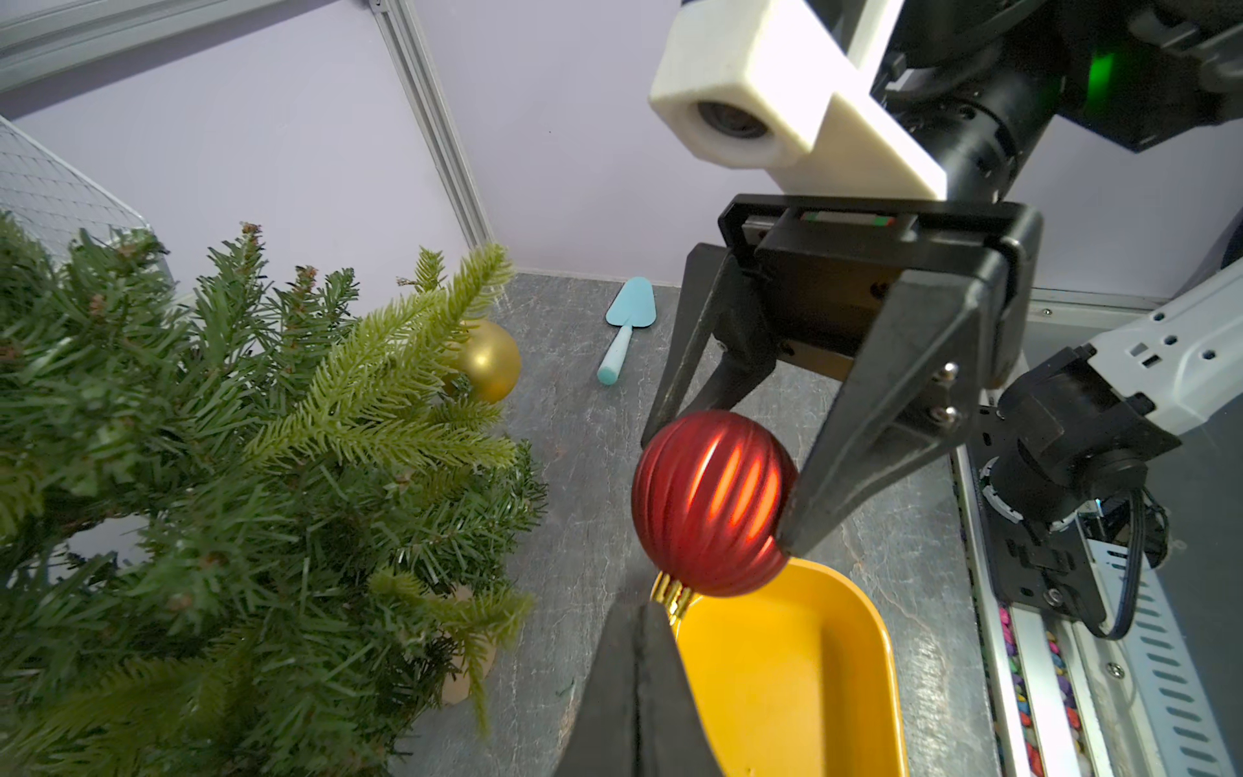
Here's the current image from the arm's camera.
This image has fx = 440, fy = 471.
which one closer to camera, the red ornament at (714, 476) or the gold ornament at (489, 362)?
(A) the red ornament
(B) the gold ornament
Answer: A
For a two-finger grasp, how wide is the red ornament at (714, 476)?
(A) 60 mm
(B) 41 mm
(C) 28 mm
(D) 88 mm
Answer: B
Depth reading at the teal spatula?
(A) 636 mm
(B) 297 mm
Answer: A
